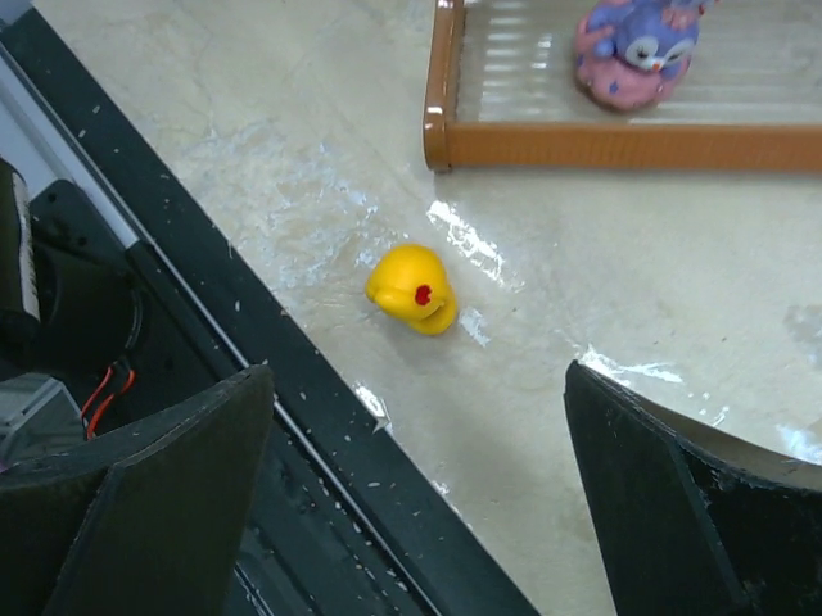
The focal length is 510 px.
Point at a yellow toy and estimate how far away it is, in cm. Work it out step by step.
Location: (409, 285)
Edges: (399, 319), (437, 256)
Apparent size = sqrt((437 - 399)^2 + (319 - 256)^2) = 74 px
True size ≈ 3.3 cm
Distance = focal length * true size / apparent size = 510 * 3.3 / 74 = 22.7 cm
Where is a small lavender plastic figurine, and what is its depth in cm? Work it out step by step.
Location: (635, 45)
Edges: (577, 55), (690, 55)
Apparent size = 690 - 577 = 113 px
True size ≈ 5.2 cm
Distance = focal length * true size / apparent size = 510 * 5.2 / 113 = 23.5 cm
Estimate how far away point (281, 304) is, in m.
0.28
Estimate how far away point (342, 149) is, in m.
0.30
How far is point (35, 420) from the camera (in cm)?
27.5
